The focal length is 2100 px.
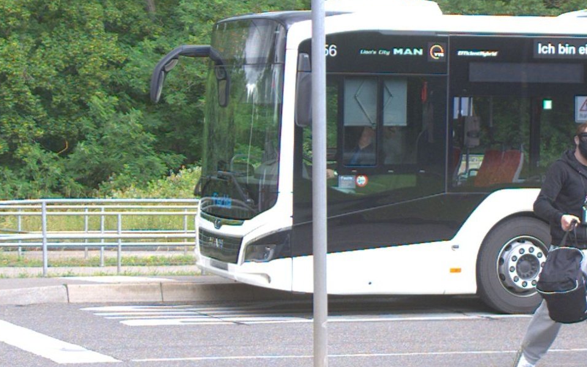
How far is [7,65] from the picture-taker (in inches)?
2377

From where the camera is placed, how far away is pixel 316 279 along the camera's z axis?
1967 centimetres

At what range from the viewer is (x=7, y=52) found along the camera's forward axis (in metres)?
60.8

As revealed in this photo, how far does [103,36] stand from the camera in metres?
62.3

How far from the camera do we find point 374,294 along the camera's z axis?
19.8 m

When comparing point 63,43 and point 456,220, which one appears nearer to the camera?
point 456,220

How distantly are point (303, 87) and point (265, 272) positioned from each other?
1821mm

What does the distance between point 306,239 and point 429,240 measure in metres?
1.22

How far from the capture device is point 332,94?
19.4 metres

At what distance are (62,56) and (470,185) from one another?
143 feet

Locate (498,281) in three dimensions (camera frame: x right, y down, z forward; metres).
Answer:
(1.97, 0.94, 20.28)

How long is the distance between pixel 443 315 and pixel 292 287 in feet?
5.32

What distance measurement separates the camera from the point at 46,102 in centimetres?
6068

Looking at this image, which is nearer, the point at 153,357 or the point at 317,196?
the point at 153,357

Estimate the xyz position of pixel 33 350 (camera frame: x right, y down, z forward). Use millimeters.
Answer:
(-2051, 1304, 16453)

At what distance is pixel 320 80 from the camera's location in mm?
19502

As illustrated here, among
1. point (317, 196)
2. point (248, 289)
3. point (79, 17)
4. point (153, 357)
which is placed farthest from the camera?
point (79, 17)

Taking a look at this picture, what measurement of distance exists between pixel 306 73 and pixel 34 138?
4182cm

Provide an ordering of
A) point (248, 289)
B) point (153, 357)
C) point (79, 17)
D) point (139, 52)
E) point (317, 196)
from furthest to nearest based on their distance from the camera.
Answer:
point (79, 17) > point (139, 52) > point (248, 289) > point (317, 196) > point (153, 357)

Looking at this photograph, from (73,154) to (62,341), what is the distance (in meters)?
43.4

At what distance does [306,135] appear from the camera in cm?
1953

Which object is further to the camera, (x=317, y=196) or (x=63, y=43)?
(x=63, y=43)

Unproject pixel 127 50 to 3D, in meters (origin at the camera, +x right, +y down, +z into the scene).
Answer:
(-4.91, -3.89, 61.73)
